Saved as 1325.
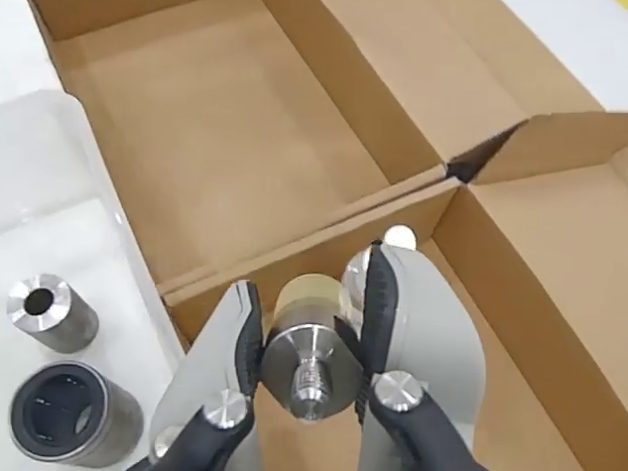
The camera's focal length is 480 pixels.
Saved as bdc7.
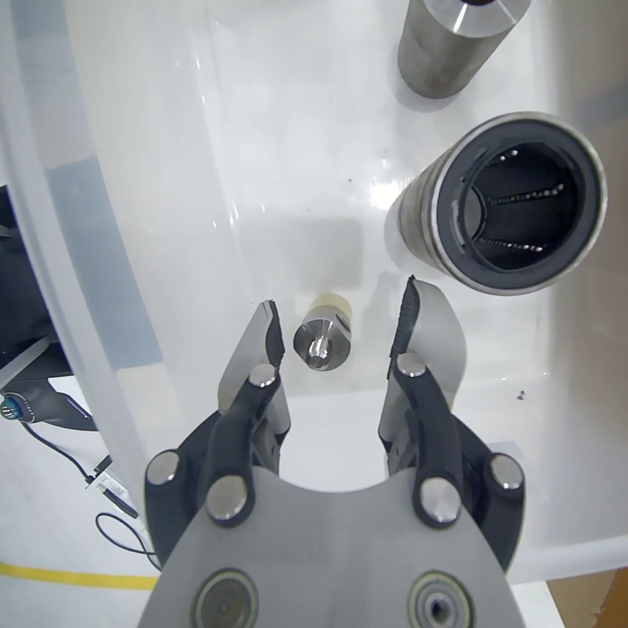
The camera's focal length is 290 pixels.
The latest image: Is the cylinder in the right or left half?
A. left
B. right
B
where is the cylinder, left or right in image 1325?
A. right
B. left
B
